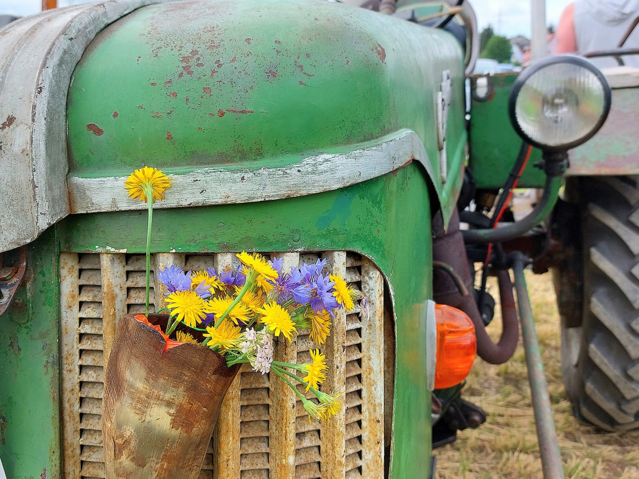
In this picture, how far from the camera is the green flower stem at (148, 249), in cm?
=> approx. 107.5 centimetres
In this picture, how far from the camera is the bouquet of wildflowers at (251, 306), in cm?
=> approx. 106.4 centimetres
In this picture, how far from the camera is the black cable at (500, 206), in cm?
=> approx. 183.5 centimetres
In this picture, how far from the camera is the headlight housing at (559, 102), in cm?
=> approx. 154.4 centimetres
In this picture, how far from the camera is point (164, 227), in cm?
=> approx. 112.9 centimetres
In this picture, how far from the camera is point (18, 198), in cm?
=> approx. 110.7 centimetres
